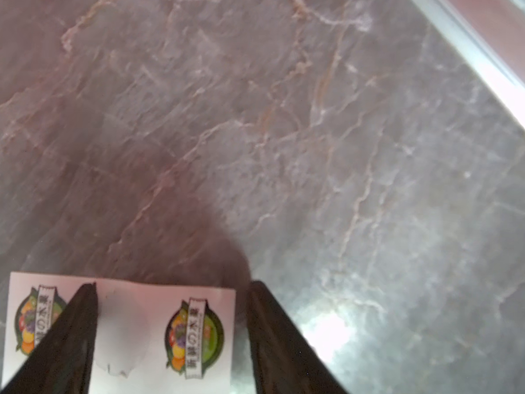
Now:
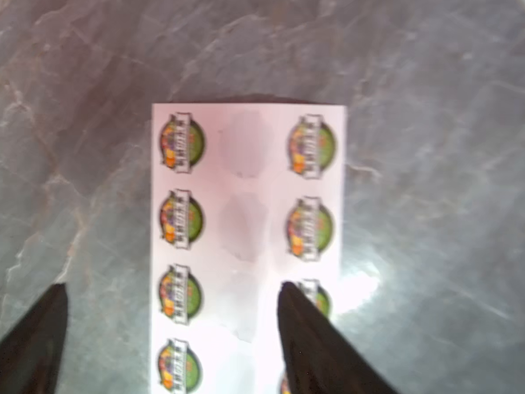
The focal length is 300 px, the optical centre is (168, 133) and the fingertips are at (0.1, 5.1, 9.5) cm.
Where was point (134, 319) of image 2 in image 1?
out of view
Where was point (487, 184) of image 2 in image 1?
[499, 321]
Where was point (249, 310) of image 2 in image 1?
out of view
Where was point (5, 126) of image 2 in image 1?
out of view
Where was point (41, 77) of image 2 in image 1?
out of view
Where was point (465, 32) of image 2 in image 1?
[462, 149]
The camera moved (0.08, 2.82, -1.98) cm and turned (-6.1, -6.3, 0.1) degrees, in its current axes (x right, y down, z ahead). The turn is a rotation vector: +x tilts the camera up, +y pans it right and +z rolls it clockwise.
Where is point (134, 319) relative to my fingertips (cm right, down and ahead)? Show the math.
In image 1: out of view, so can't triangulate
Estimated depth ≈ 12.9 cm
Right of the camera ≈ -1.4 cm
Down from the camera ≈ 7.5 cm
Offset = (right, down, depth) - fingertips = (-1.4, 7.5, 12.9) - (0.1, 5.1, 9.5) = (-1.5, 2.4, 3.4) cm
Between the fingers? no
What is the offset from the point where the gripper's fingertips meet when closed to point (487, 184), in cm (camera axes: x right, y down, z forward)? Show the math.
In image 1: (499, 321)
Lens distortion: small
Corrected for the turn = (499, 321) rotated by (6.1, 6.3, -0.1) degrees = (557, 301)
Shift in y = 301 - 184 = 117 px
Pixels from centre = 301 - 133 = 168 px
Depth = (focal length · move down - pixels from centre · move ahead) / shift = (300 · 2.82 - 168 · (-1.98)) / 117 = (846 - (-332.64)) / 117 = 1178.64 / 117 = 10.1 cm
Right of the camera = (x - centre x) · depth / focal length = (487 - 168) · 10.1 / 300 = 10.7 cm
Down from the camera = (y - centre y) · depth / focal length = (184 - 133) · 10.1 / 300 = 1.7 cm
Offset = (right, down, depth) - fingertips = (10.7, 1.7, 10.1) - (0.1, 5.1, 9.5) = (10.6, -3.4, 0.6) cm
Between the fingers? no
